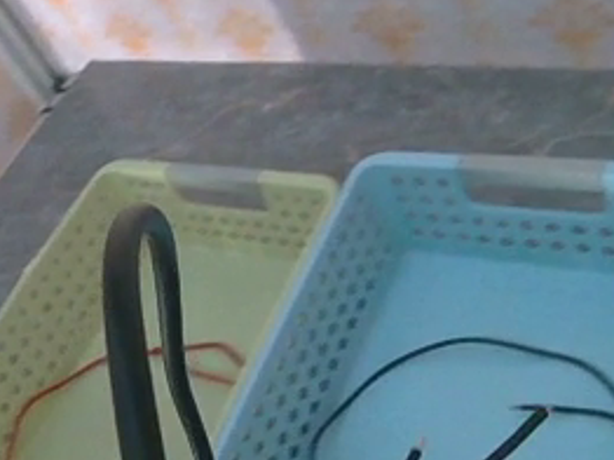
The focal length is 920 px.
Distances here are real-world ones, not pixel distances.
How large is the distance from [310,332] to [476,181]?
0.424ft

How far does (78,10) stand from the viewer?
0.895 meters

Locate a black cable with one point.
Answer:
(139, 364)

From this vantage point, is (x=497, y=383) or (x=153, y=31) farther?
(x=153, y=31)

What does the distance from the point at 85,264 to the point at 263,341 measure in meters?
0.210

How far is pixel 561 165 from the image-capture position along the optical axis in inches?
20.22

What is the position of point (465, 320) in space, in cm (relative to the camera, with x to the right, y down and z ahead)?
(9.3, 5.4, 57.0)

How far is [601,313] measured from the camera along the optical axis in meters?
0.541

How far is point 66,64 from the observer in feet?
3.205

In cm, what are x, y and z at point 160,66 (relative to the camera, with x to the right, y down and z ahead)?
(-14.5, -16.1, 89.2)

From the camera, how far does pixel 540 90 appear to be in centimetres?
67.8

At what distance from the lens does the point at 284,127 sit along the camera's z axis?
760 millimetres

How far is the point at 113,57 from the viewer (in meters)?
0.932

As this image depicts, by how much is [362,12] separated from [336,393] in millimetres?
322

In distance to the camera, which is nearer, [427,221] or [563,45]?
[427,221]

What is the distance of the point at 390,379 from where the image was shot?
0.562 meters

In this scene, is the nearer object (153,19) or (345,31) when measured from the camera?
(345,31)

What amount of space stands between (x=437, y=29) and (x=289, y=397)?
1.089 ft
